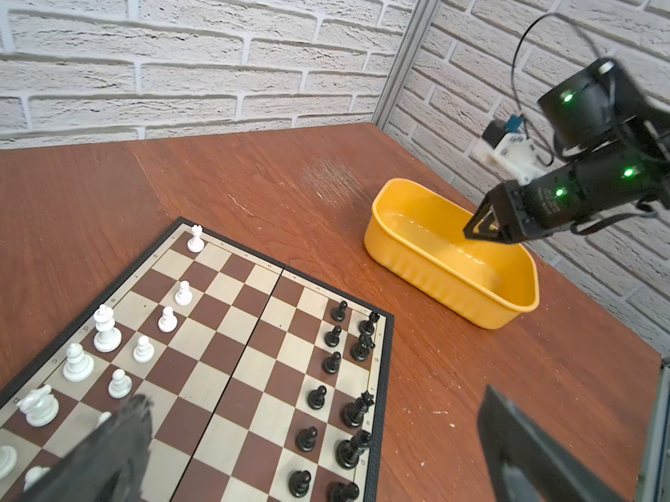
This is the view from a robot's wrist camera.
Measured along the approach axis, the fingertips are short of the yellow tub near [429, 275] by 30.8 cm.
From the fingertips, the distance to the board near [241, 360] comes to 24.2 cm.
The left-right offset of the yellow tub near [429, 275] with respect to the end effector is 15.8 cm to the right.
